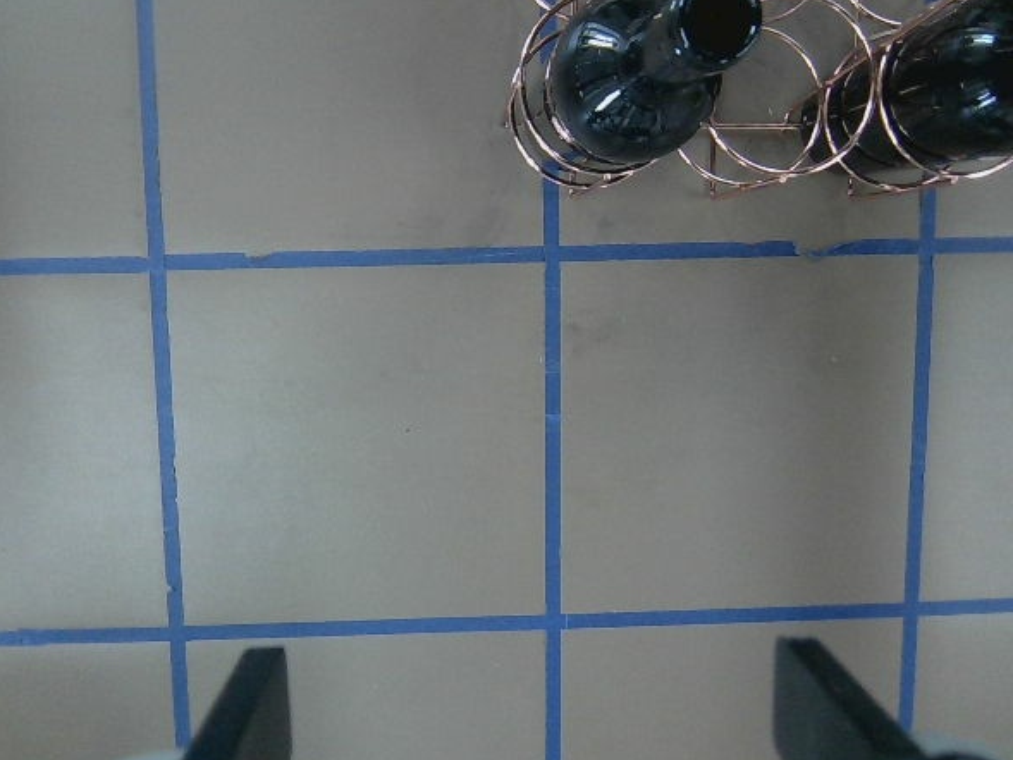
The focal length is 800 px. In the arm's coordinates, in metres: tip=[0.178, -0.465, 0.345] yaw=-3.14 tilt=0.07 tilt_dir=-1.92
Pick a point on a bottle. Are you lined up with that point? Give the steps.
Bottle: pixel (640, 57)
Spot straight below the gripper: (473, 433)
Error right in the picture: about 0.058 m
Error up in the picture: about 0.165 m
Picture right, in the arm's axes = (cos(yaw), sin(yaw)) = (cos(-3.14), sin(-3.14)) = (-1.000, -0.002)
Picture up, in the arm's axes = (-sin(yaw), cos(yaw)) = (0.002, -1.000)
Move = error right * picture right + error up * picture up = 0.058 * (-1.000, -0.002) + 0.165 * (0.002, -1.000) = (-0.058, -0.165) m
New position = tip + move = (0.178, -0.465) + (-0.058, -0.165) = (0.120, -0.630) m
Distance to move = sqrt((-0.058)^2 + (-0.165)^2) = 0.175 m
Lined up (within 0.02 m)? 0.175 >= 0.02, so no
